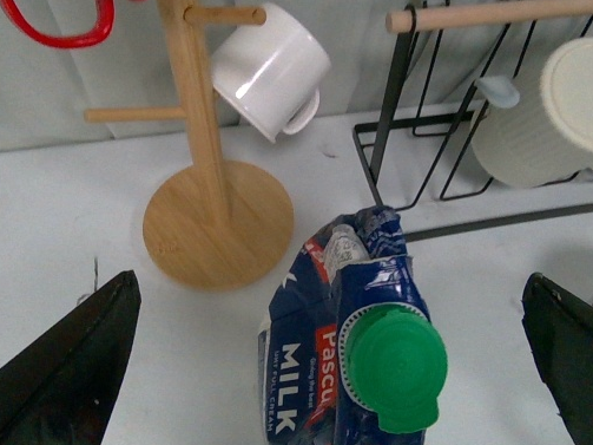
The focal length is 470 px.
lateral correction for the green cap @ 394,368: Right.
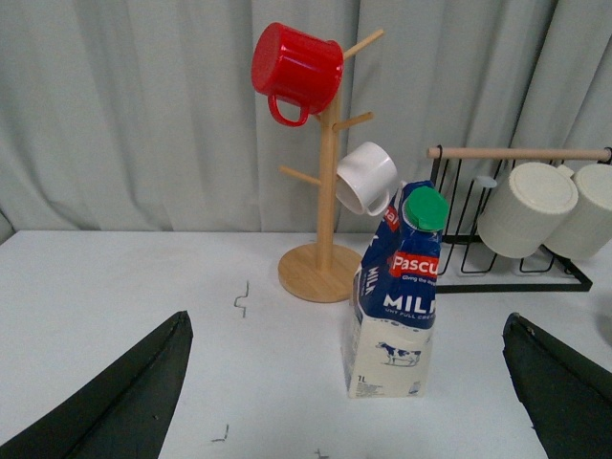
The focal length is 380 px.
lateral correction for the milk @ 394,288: Right.
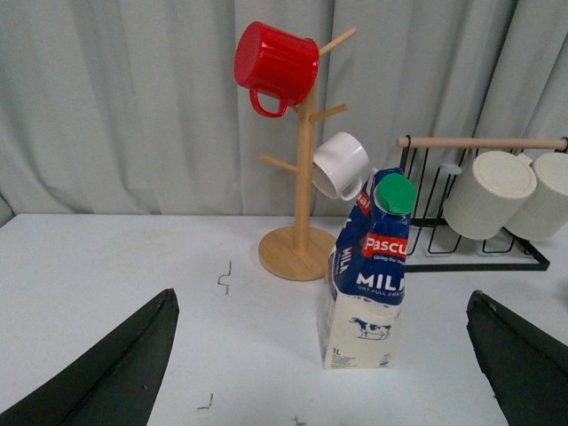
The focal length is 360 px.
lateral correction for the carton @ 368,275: Right.
